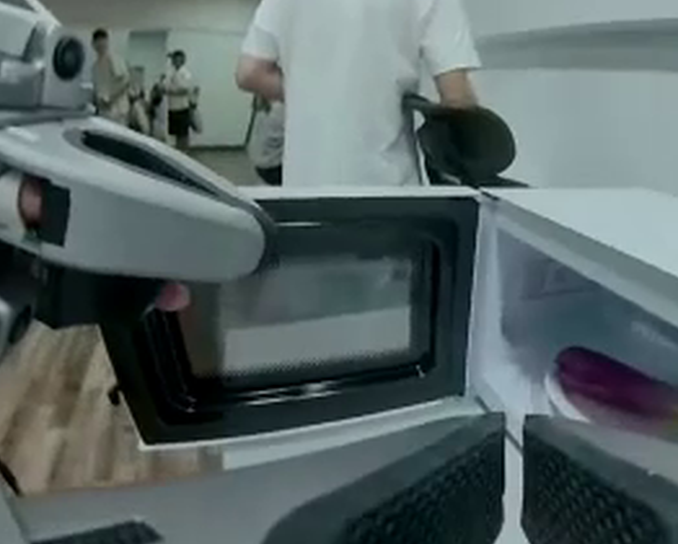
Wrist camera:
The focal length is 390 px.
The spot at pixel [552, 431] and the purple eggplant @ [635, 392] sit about 31.2 centimetres from each other.
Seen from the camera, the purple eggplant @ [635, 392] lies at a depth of 29.8 centimetres.
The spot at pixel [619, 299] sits 46.0 centimetres from the camera.
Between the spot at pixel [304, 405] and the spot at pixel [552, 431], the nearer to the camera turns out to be the spot at pixel [552, 431].
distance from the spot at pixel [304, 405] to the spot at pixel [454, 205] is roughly 25.6 centimetres
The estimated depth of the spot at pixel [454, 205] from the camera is 35.1 centimetres.
